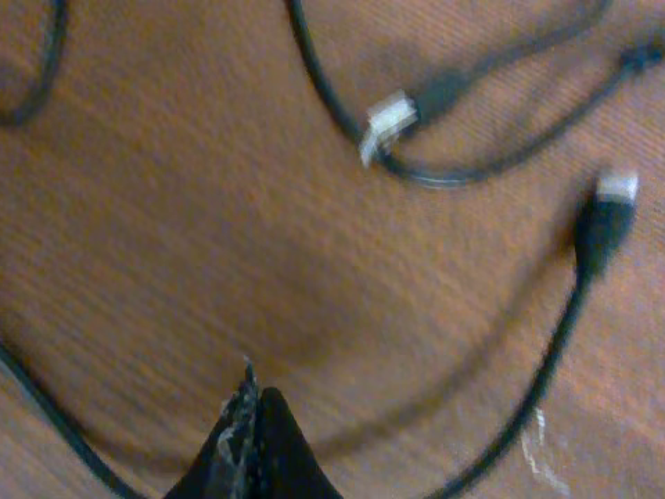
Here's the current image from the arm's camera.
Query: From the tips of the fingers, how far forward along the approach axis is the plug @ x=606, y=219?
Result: 3.3cm more.
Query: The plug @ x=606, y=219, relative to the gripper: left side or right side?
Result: Easy: right.
